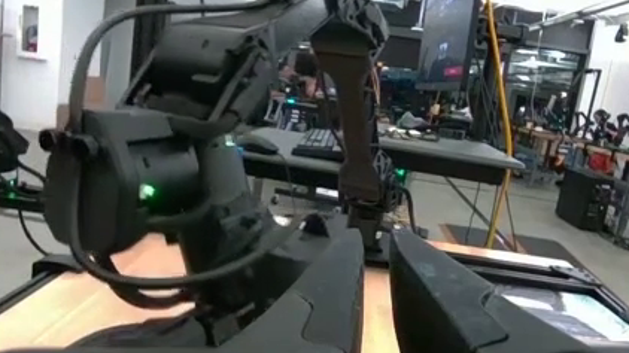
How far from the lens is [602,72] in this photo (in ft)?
15.12

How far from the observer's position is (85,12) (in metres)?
5.05

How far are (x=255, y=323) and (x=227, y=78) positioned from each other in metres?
0.27

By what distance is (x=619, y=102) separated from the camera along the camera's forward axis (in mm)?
4523

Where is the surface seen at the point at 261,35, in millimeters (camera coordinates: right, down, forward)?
(-38, -103, 350)

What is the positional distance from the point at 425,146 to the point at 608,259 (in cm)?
270.6

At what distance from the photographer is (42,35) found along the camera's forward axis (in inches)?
188.26

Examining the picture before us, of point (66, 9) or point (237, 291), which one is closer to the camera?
point (237, 291)

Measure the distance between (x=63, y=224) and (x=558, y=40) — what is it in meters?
5.34

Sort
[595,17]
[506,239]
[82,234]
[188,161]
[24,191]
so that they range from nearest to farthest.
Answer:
[82,234], [188,161], [24,191], [506,239], [595,17]

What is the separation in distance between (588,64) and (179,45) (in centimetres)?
529.7

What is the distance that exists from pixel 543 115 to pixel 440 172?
413.4cm

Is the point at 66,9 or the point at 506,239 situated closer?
the point at 506,239

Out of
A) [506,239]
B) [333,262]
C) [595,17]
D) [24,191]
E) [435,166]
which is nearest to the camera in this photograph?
[333,262]

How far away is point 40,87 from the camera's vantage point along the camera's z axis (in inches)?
191.06

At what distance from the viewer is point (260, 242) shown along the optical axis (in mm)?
347

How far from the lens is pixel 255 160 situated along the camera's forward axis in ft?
3.77

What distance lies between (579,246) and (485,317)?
3.84 metres

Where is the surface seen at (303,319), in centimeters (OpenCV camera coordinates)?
(-0.1, 1.9, 6.6)

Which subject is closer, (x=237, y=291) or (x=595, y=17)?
(x=237, y=291)

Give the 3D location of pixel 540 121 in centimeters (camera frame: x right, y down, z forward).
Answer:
(225.8, -55.2, 468.7)

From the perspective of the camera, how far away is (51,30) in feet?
15.70

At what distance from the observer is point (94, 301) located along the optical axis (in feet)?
1.71
